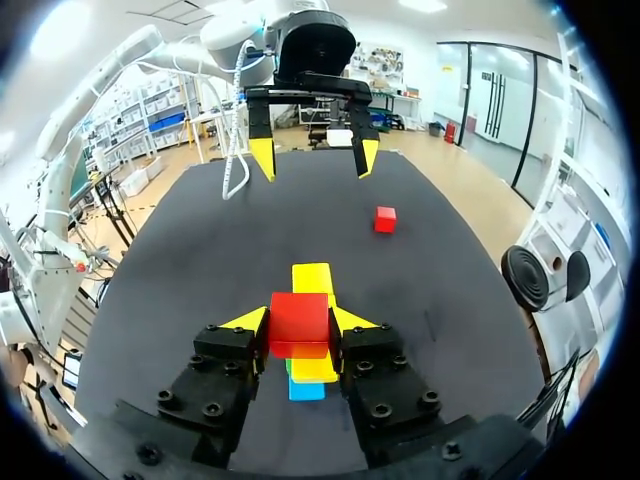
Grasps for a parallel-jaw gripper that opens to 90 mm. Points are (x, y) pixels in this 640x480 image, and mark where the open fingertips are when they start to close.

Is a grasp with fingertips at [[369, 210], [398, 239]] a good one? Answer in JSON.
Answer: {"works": true}

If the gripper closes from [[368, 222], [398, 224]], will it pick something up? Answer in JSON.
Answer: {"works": false, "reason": "blocked"}

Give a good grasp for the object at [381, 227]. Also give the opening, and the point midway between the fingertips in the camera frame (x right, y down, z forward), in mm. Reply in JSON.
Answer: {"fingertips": [[371, 216], [396, 232]], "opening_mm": 54, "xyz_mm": [126, -14, 326]}

